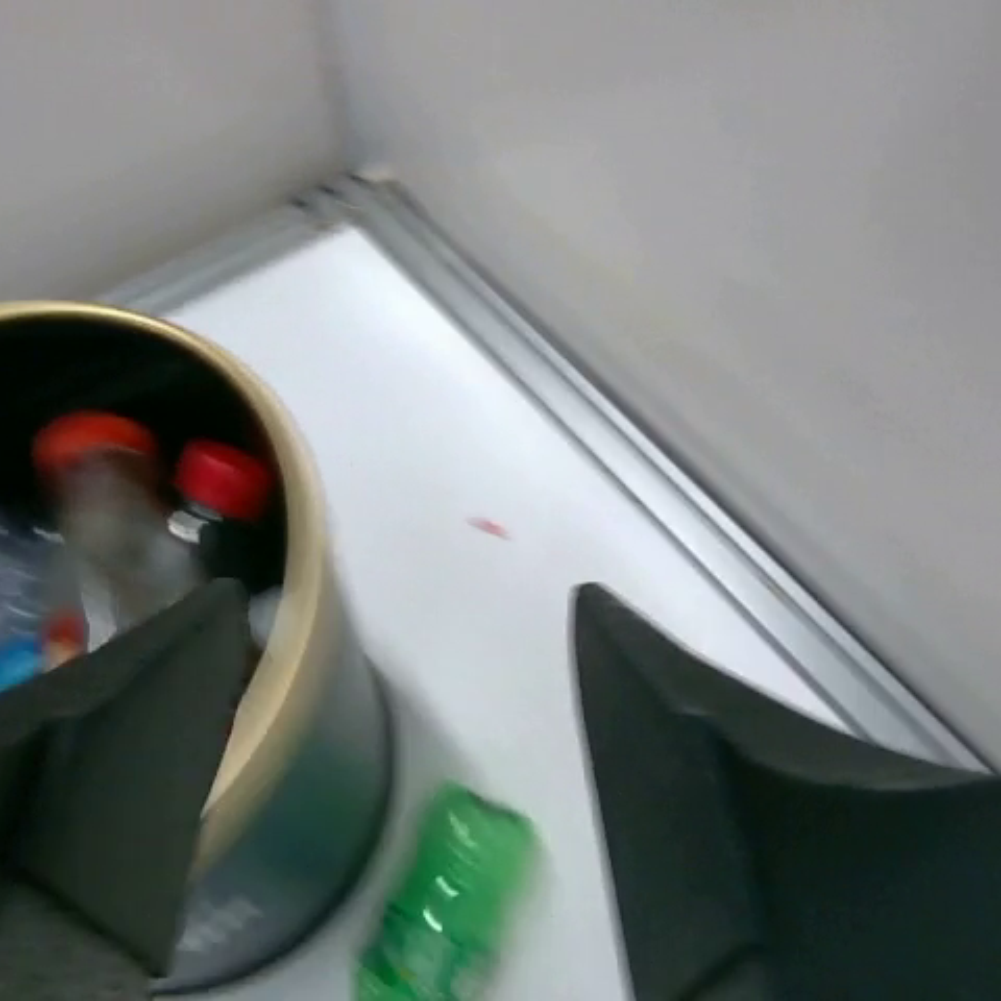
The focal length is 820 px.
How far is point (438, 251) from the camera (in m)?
0.670
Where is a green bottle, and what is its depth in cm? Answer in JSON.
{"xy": [438, 939], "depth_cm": 37.2}
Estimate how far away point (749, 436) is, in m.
0.492
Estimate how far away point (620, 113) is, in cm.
44.9
